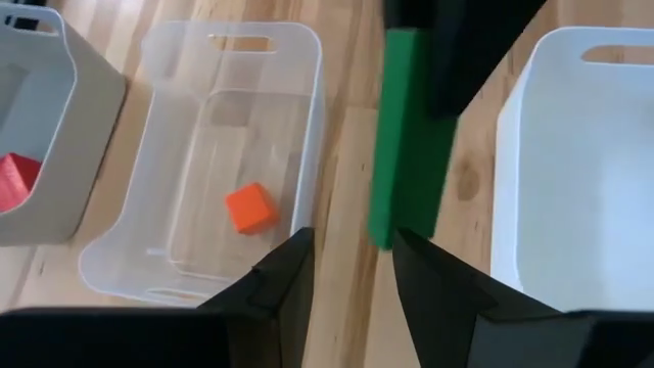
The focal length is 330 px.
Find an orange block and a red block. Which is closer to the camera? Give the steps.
Orange block: pixel (250, 204), depth ≈ 25.3 cm
Red block: pixel (18, 168), depth ≈ 29.3 cm
Compare the depths: 25.3 < 29.3
Closer: orange block
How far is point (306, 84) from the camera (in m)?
0.308
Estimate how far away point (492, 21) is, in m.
0.084
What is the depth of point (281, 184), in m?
0.288
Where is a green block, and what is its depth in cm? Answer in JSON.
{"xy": [414, 137], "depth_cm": 9.8}
